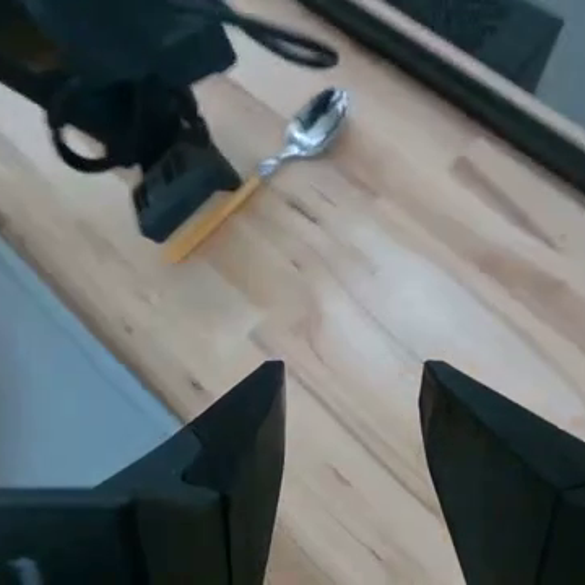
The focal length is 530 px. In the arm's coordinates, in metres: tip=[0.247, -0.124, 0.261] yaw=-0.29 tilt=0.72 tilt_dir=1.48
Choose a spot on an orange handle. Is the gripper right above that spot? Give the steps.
Orange handle: at (194, 236)
Going straight down, the gripper lands at: (385, 455)
Error right in the picture ~ -0.145 m
Error up in the picture ~ 0.170 m
Picture right, in the arm's axes = (cos(yaw), sin(yaw)) = (cos(-0.29), sin(-0.29)) = (0.958, -0.286)
Picture up, in the arm's axes = (-sin(yaw), cos(yaw)) = (0.286, 0.958)
Move = error right * picture right + error up * picture up = -0.145 * (0.958, -0.286) + 0.170 * (0.286, 0.958) = (-0.090, 0.204) m
Goal = tip + move = (0.247, -0.124) + (-0.090, 0.204) = (0.157, 0.080) m
Distance to move = sqrt((-0.090)**2 + 0.204**2) = 0.223 m
Lined up (within 0.02 m)? 0.223 >= 0.02, so no
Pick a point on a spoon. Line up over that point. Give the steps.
Spoon: at (314, 129)
Going straight down, the gripper lands at: (385, 455)
Error right in the picture ~ -0.045 m
Error up in the picture ~ 0.261 m
Picture right, in the arm's axes = (cos(yaw), sin(yaw)) = (cos(-0.29), sin(-0.29)) = (0.958, -0.286)
Picture up, in the arm's axes = (-sin(yaw), cos(yaw)) = (0.286, 0.958)
Move = error right * picture right + error up * picture up = -0.045 * (0.958, -0.286) + 0.261 * (0.286, 0.958) = (0.032, 0.263) m
Goal = tip + move = (0.247, -0.124) + (0.032, 0.263) = (0.279, 0.139) m
Distance to move = sqrt(0.032**2 + 0.263**2) = 0.265 m
Lined up to begin with (within 0.02 m)? 0.265 >= 0.02, so no
